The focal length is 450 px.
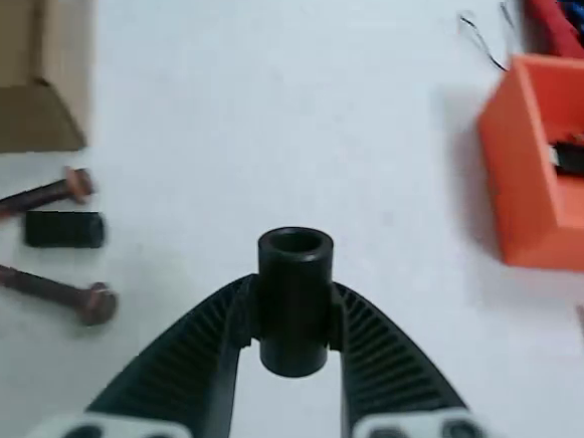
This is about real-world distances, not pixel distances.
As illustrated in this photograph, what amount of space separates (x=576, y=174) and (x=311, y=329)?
0.227 m

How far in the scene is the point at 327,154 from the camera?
273 millimetres

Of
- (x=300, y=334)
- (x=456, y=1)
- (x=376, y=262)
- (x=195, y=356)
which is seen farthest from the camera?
(x=456, y=1)

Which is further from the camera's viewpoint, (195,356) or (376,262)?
(376,262)

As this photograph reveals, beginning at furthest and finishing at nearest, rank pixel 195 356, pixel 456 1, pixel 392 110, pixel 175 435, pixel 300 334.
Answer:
pixel 456 1
pixel 392 110
pixel 300 334
pixel 195 356
pixel 175 435

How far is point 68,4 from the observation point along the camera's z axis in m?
0.250

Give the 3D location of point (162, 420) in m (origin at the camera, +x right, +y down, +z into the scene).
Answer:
(-0.023, 0.036, 0.082)

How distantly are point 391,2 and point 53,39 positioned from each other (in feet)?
0.754

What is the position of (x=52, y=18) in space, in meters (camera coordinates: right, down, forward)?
(-0.116, -0.097, 0.226)

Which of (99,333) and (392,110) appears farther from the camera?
(392,110)

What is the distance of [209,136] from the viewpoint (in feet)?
0.890

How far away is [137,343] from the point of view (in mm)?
217

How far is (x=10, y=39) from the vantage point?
288mm

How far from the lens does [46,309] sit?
0.220 metres

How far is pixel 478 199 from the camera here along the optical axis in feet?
0.880

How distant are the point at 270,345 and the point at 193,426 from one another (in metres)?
0.055

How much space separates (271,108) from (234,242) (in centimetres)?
9.3

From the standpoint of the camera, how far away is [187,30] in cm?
30.6

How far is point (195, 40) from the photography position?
0.303 meters

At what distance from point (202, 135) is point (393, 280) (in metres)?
0.139

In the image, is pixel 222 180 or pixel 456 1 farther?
pixel 456 1

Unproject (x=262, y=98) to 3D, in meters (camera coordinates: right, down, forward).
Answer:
(-0.018, -0.075, 0.287)

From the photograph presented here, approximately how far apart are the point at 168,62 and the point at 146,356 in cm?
23.7
